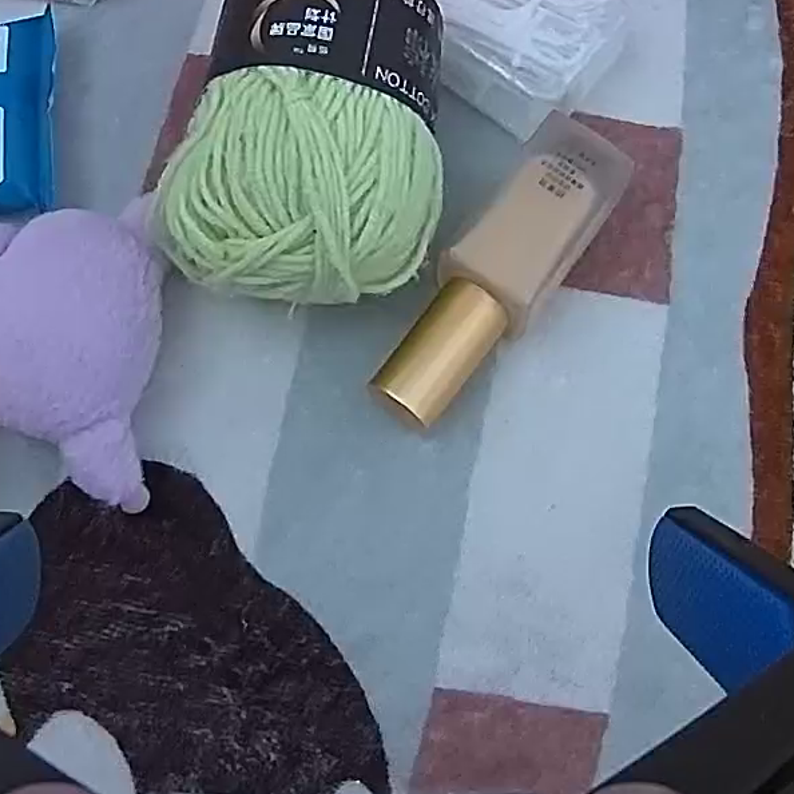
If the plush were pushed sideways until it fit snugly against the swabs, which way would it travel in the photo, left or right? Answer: right
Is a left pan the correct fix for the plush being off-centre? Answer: yes
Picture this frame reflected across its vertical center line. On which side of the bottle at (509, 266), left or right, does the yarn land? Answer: right
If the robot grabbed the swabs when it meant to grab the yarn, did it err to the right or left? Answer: right
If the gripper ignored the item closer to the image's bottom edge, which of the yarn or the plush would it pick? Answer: the yarn
